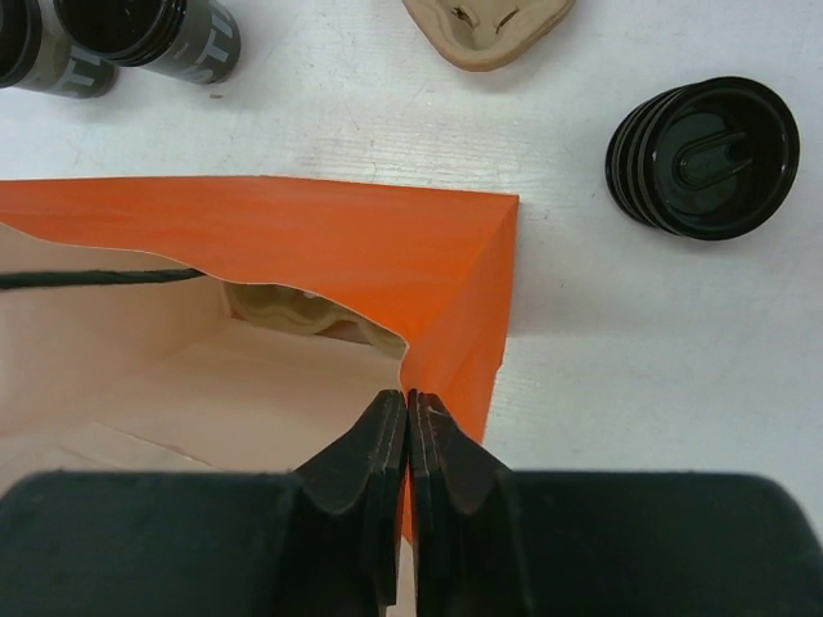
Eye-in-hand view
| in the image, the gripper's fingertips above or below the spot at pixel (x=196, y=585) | above |
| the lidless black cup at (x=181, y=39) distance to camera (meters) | 0.339 |
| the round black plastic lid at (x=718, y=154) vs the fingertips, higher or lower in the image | higher |
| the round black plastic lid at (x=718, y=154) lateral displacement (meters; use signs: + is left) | -0.188 |
